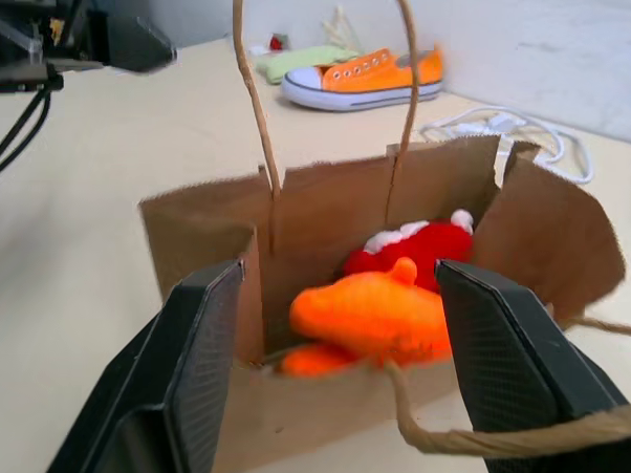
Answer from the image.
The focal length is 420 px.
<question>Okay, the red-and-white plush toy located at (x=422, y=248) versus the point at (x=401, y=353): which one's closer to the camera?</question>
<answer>the point at (x=401, y=353)</answer>
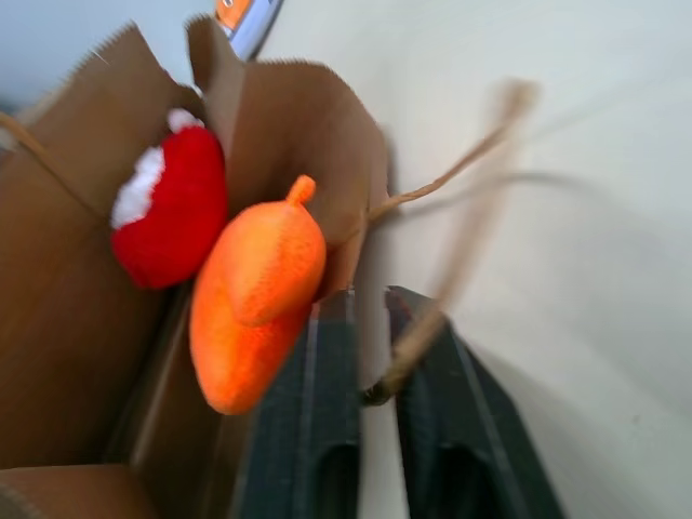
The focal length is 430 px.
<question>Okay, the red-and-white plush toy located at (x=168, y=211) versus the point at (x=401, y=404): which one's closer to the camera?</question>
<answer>the point at (x=401, y=404)</answer>
